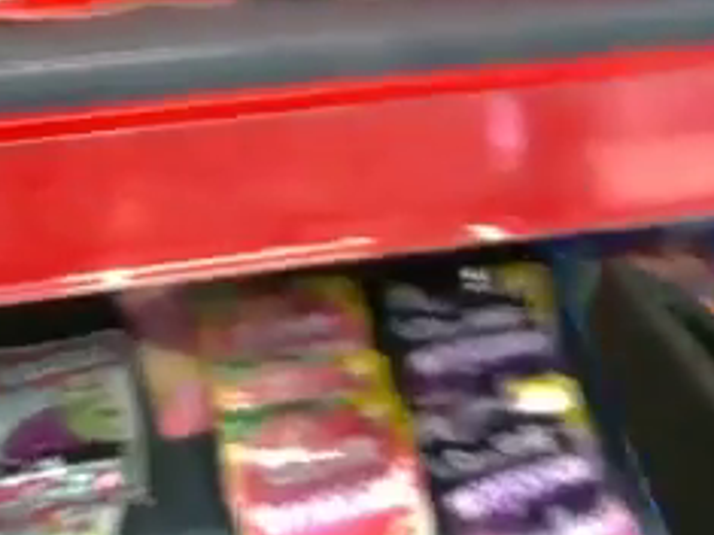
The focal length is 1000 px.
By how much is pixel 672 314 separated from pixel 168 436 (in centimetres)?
51.9

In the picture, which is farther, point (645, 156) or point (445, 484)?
point (445, 484)

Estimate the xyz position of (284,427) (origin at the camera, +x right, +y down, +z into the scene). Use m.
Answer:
(-0.043, 0.094, 0.588)

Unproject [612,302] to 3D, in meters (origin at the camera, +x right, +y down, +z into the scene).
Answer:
(0.030, 0.005, 0.133)

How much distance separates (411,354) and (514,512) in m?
0.123

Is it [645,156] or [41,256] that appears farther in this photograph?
[645,156]

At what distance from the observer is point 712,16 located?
248mm

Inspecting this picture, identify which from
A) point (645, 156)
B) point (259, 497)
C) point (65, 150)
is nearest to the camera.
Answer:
point (65, 150)

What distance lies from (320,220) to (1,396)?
44.3 cm

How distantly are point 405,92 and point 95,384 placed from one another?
44.8 centimetres

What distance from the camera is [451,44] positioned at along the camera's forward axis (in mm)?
226

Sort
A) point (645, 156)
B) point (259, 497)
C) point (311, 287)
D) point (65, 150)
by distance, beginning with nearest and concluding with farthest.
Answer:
point (65, 150)
point (645, 156)
point (259, 497)
point (311, 287)

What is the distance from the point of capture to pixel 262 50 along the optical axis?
214 mm

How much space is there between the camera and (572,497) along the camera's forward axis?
24.73 inches

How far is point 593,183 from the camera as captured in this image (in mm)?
243

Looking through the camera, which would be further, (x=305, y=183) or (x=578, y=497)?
(x=578, y=497)

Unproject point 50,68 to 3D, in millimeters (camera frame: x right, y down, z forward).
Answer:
(-62, -41, 198)

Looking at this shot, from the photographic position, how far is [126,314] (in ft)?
2.161

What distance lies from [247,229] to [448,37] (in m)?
0.059

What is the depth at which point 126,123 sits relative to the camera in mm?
201

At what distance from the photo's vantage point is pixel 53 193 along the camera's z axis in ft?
0.654

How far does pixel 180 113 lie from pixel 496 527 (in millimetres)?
455

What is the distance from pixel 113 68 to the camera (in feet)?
0.665
